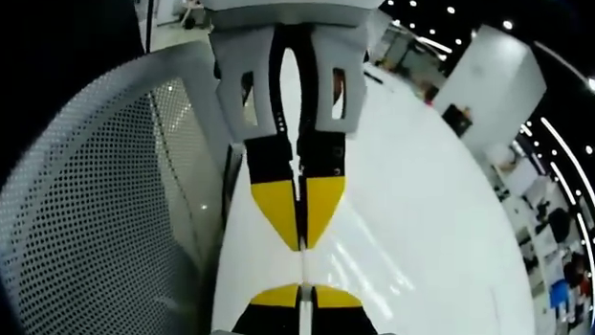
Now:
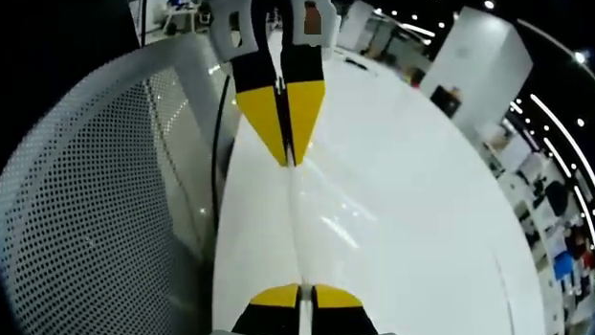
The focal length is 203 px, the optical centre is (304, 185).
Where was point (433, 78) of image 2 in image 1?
[447, 95]
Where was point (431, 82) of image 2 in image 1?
[444, 100]
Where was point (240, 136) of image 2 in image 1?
hidden
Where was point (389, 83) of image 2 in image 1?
[403, 100]
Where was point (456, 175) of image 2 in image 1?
[463, 203]
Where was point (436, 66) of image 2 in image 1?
[450, 83]
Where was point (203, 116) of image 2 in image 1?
[210, 133]
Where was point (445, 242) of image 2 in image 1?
[445, 277]
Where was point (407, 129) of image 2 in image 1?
[418, 152]
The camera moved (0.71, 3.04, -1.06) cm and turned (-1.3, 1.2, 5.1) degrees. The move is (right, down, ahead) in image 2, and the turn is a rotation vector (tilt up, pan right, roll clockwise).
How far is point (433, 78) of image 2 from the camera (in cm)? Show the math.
Match in image 1: (447, 95)
Lens distortion: too large to triangulate
Depth by eye ≈ 198.7 cm
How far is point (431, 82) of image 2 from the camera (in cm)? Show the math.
Match in image 1: (444, 100)
Lens distortion: too large to triangulate
Depth by eye ≈ 202.5 cm
